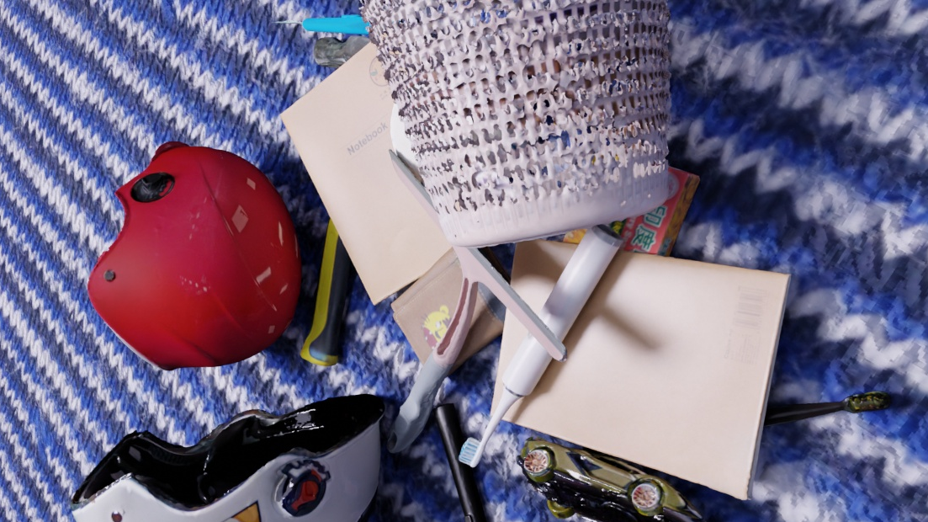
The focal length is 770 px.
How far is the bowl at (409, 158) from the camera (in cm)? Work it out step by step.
Edges: (393, 105), (509, 182)
Real size ~ 11.4 cm
Size in pixels = sqrt((509 - 393)**2 + (182 - 105)**2) = 139 px
Distance from the camera = focal length * real size / size in pixels = 770 * 11.4 / 139 = 63.2 cm
